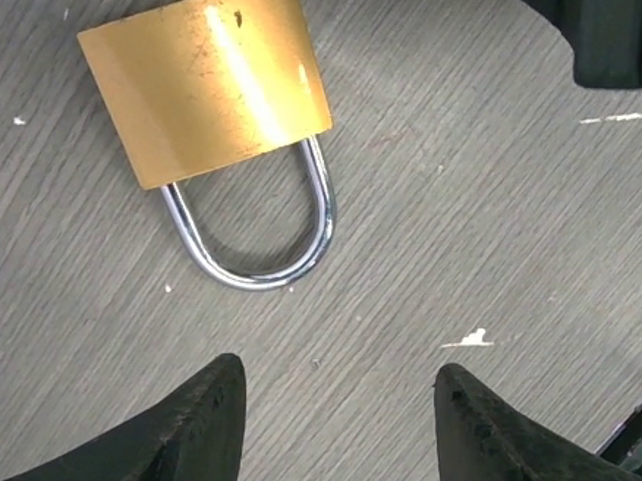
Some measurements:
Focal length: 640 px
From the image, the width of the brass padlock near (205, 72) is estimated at 6.5 cm.
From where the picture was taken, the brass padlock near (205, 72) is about 19.2 cm away.
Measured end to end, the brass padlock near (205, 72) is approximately 9.7 cm.
